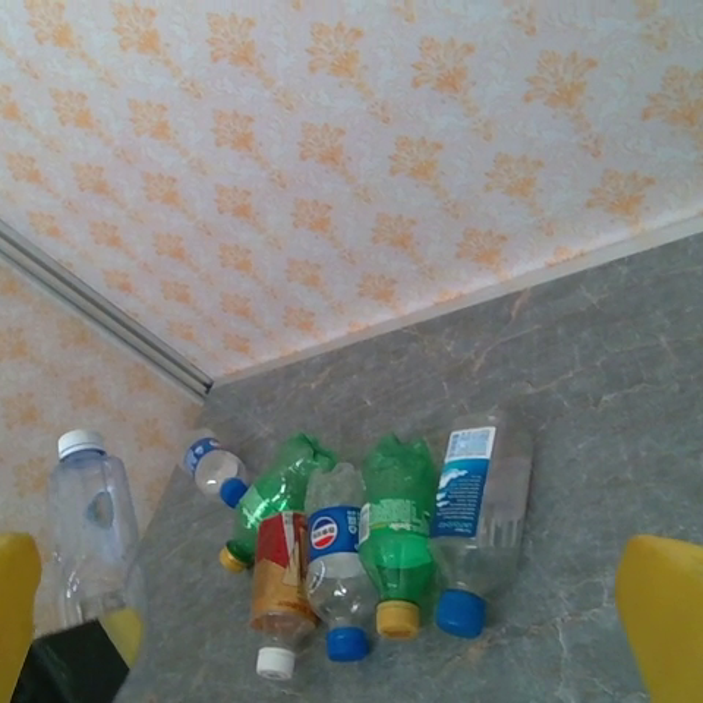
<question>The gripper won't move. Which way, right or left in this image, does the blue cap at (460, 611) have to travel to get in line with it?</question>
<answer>left</answer>
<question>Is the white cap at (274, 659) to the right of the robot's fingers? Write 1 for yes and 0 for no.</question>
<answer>0</answer>
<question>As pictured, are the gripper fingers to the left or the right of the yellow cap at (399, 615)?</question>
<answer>left</answer>
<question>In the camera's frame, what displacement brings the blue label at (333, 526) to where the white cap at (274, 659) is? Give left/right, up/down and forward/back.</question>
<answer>left by 0.047 metres, then down by 0.100 metres, then back by 0.022 metres</answer>
